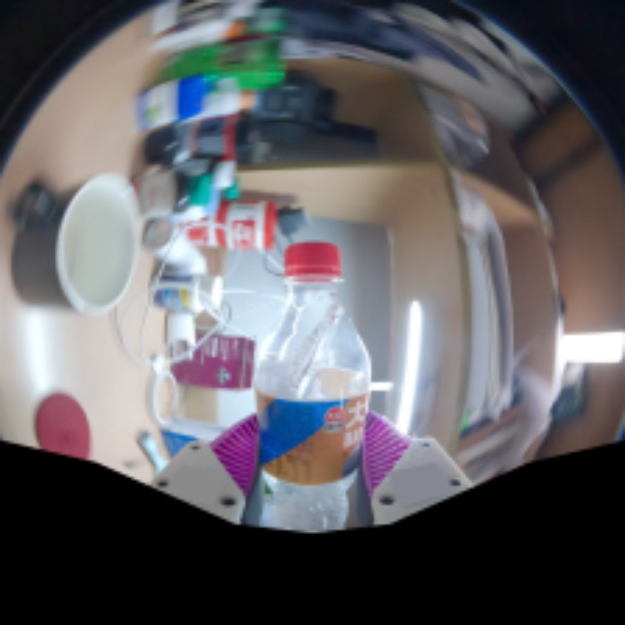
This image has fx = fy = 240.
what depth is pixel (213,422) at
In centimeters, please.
44.2
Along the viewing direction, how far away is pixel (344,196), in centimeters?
46.0
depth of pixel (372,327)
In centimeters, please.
60.9
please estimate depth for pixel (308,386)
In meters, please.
0.088
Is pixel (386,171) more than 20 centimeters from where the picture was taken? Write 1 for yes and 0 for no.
1
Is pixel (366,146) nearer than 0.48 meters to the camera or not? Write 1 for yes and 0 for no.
0
